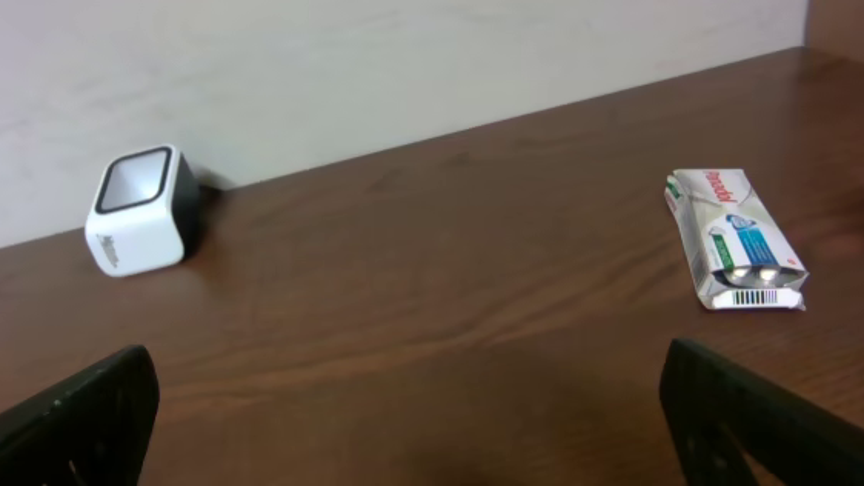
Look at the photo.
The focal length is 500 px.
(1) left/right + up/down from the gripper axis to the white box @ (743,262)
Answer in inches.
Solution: You'd move 7.5 in to the right and 2.9 in down.
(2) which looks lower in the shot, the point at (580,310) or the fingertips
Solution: The fingertips are lower in the shot.
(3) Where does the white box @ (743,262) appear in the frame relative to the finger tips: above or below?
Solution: The white box @ (743,262) appears above the finger tips in the frame.
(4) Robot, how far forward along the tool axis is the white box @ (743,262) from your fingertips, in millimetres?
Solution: About 172 mm, forward only.
